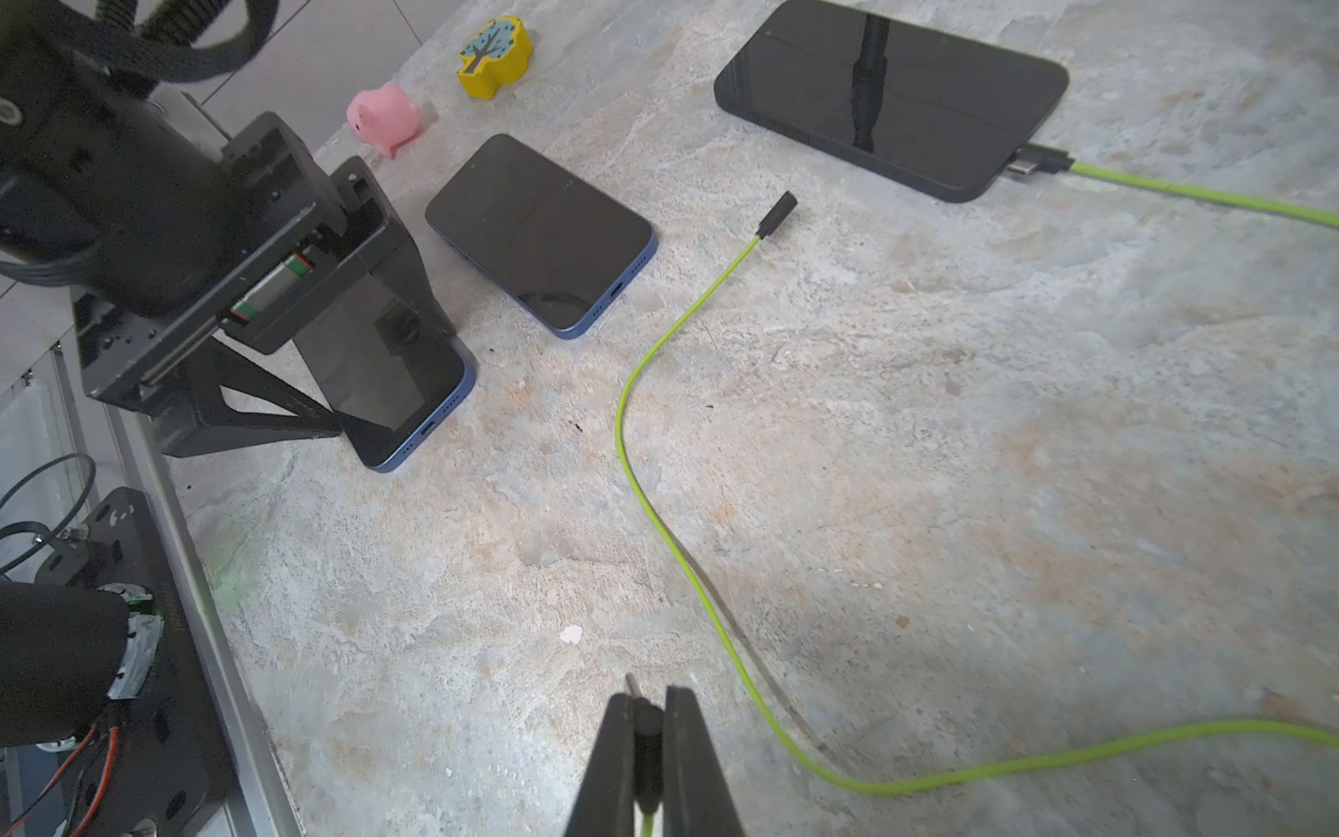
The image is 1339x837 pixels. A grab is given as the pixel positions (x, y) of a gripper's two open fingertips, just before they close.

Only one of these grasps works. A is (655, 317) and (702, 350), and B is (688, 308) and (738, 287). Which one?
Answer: A

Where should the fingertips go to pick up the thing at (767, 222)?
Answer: [[676, 301], [716, 329]]

